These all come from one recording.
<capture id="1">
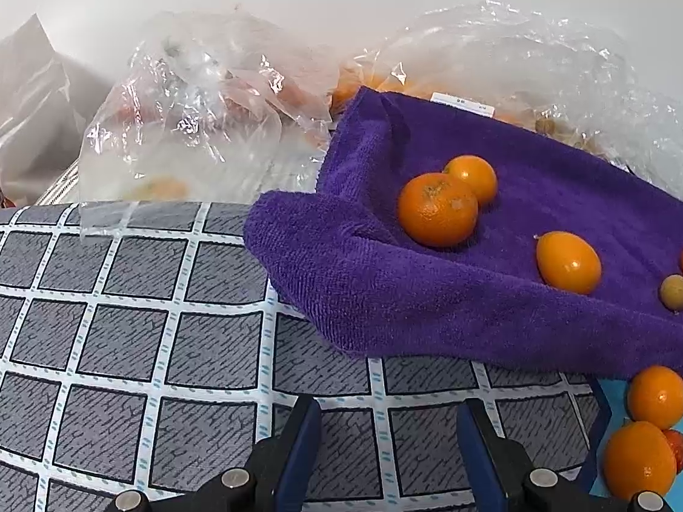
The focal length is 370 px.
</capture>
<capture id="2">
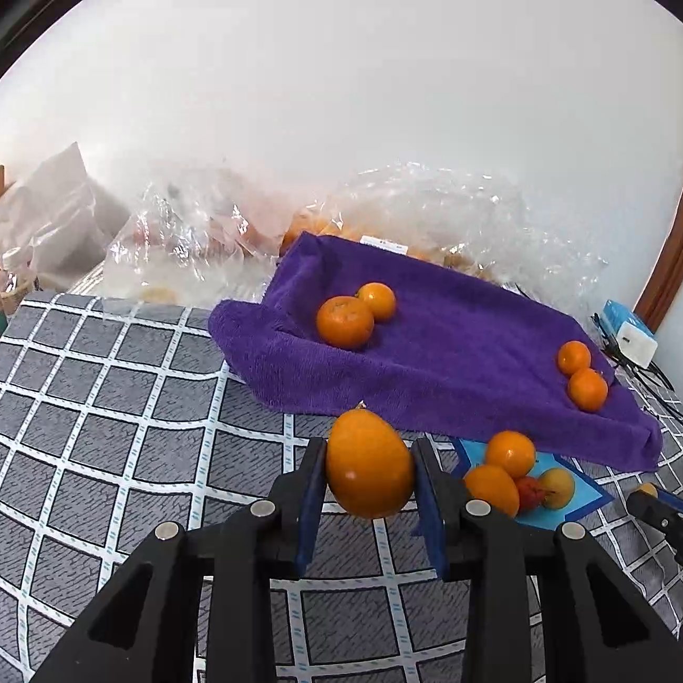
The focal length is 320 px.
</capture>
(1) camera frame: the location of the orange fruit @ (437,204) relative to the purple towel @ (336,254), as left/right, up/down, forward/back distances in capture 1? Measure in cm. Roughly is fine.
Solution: right by 4 centimetres, up by 3 centimetres, forward by 5 centimetres
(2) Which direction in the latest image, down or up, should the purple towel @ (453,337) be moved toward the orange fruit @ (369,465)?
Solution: down
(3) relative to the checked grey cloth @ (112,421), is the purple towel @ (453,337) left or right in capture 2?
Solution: right
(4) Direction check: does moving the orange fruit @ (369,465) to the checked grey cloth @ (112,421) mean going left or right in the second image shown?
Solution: left
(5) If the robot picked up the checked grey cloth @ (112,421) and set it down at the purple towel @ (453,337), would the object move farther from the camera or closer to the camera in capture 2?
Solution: farther
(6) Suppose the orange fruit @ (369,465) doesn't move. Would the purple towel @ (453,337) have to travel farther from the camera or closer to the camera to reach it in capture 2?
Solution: closer
